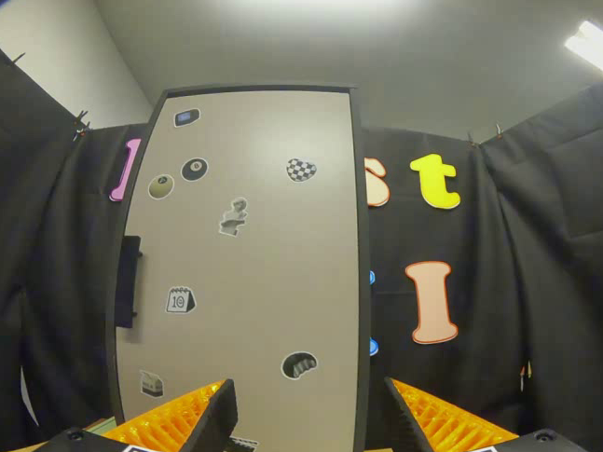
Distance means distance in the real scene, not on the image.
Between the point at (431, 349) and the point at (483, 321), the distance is 8.7 inches.
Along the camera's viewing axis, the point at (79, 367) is 28.2 inches out.
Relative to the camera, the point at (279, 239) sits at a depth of 15.9 inches.
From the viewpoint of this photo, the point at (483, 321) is 30.1 inches away.
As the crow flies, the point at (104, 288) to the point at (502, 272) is 52.5 inches.
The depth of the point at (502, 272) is 31.1 inches.
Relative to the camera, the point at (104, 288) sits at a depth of 33.0 inches.
